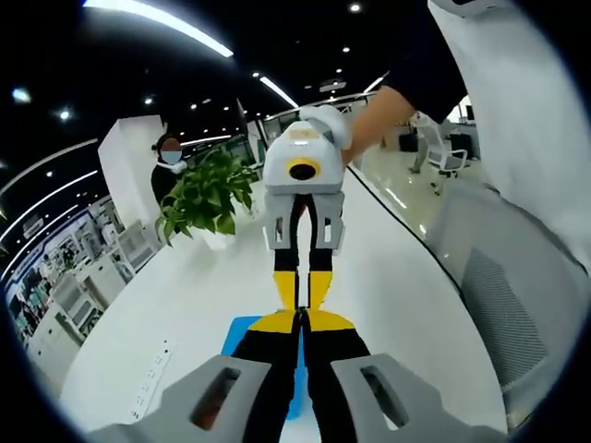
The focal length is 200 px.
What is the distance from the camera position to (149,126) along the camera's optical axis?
2408mm

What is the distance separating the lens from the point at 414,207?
7.293ft

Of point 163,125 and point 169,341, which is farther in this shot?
point 163,125

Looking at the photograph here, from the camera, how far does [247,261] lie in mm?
558

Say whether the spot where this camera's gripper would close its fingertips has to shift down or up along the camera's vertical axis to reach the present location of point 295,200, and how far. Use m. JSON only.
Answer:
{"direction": "up", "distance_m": 0.081}

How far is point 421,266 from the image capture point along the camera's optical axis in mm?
332

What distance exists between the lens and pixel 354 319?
0.287 meters

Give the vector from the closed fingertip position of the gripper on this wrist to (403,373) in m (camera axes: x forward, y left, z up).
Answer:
(-0.073, -0.031, 0.008)

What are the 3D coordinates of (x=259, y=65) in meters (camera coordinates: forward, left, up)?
(2.848, 0.792, 3.052)

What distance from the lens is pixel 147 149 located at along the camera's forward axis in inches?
94.42

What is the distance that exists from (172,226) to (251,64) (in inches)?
146.08

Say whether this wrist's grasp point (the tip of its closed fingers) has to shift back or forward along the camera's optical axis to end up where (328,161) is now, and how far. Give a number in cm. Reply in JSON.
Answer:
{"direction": "forward", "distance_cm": 4.6}

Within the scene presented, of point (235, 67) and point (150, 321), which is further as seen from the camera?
point (235, 67)

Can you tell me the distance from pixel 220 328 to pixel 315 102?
6.011 meters

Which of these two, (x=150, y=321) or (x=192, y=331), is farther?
(x=150, y=321)

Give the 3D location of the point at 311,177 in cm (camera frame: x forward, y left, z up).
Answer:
(17.3, -1.1, 4.0)

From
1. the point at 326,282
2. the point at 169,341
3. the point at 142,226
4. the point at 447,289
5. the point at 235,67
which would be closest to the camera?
the point at 326,282

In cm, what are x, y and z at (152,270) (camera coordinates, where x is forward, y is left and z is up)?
(69.8, 68.2, -22.7)

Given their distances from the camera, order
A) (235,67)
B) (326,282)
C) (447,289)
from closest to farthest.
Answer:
(326,282) < (447,289) < (235,67)

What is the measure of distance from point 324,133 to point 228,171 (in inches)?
20.89

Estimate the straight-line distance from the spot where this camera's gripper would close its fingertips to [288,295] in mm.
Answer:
57

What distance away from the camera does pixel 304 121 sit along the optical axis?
0.545ft

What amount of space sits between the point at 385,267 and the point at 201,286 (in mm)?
490

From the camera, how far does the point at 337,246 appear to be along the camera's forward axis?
18.5cm

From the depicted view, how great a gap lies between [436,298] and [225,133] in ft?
18.980

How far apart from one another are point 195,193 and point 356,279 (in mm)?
531

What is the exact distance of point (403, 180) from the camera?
3093 millimetres
